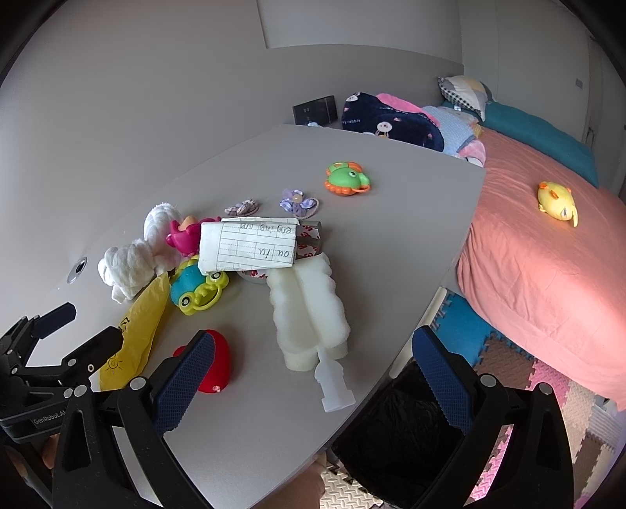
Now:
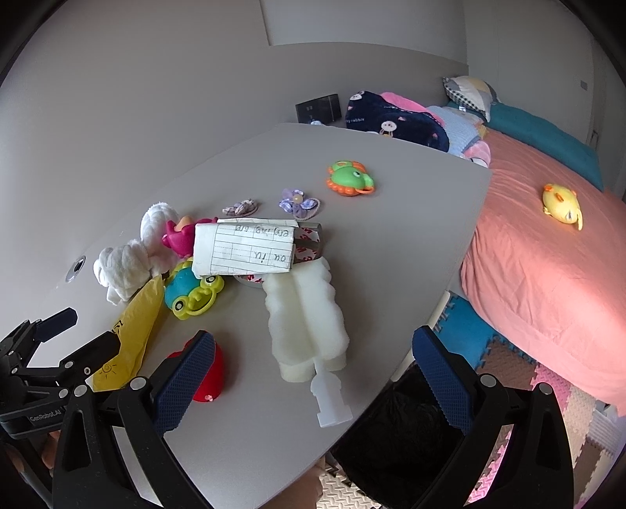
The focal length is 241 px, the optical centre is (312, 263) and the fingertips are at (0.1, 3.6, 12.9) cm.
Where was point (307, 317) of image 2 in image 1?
[310, 309]
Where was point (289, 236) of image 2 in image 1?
[291, 233]
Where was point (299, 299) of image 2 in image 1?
[302, 292]
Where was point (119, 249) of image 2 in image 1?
[124, 249]
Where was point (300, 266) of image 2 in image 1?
[302, 262]
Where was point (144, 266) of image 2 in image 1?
[149, 265]
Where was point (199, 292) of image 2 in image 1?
[205, 288]
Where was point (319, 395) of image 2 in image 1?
[323, 381]
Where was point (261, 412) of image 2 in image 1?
[266, 402]
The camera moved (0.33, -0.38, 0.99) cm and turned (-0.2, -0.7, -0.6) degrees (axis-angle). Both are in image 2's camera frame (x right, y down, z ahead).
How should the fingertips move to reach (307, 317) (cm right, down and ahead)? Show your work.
In image 1: (310, 309)
Lens distortion: small
Corrected for the turn = (310, 309) rotated by (0.2, 0.7, 0.6) degrees = (312, 308)
Parallax in y = 308 - 317 = -9 px, too small to triangulate
Estimated depth ≈ 14.1 cm
Right of the camera = (x - centre x) · depth / focal length = (307 - 312) · 14.1 / 241 = -0.3 cm
Down from the camera = (y - centre y) · depth / focal length = (317 - 263) · 14.1 / 241 = 3.2 cm
From the fingertips = (right, down, depth) - fingertips = (-0.3, 3.2, 14.1) - (0.1, 3.6, 12.9) = (-0.4, -0.4, 1.2) cm
If I closed now, would that point be between the fingertips? maybe
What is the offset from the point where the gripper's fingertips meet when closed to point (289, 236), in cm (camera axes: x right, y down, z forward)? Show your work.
In image 1: (291, 233)
Lens distortion: small
Corrected for the turn = (291, 233) rotated by (0.2, 0.7, 0.6) degrees = (294, 232)
Parallax in x = 294 - 289 = 5 px, too small to triangulate
Estimated depth ≈ 15.8 cm
Right of the camera = (x - centre x) · depth / focal length = (289 - 312) · 15.8 / 241 = -1.5 cm
Down from the camera = (y - centre y) · depth / focal length = (236 - 263) · 15.8 / 241 = -1.8 cm
From the fingertips = (right, down, depth) - fingertips = (-1.5, -1.8, 15.8) - (0.1, 3.6, 12.9) = (-1.6, -5.4, 2.9) cm
If I closed now, would that point be between the fingertips? no
